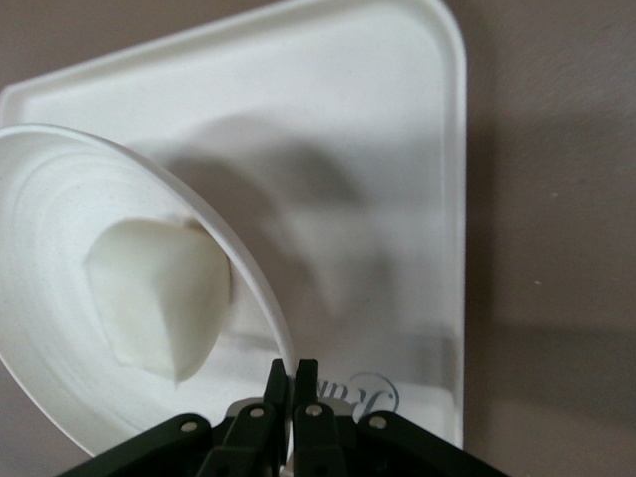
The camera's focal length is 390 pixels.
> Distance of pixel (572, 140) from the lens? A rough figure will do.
12 cm or so.
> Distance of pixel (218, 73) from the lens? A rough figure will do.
18 cm or so.
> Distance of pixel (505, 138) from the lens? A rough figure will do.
13 cm or so.
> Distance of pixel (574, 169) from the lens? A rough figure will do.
12 cm or so.
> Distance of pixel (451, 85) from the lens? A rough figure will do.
13 cm or so.
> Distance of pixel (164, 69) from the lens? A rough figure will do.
19 cm or so.
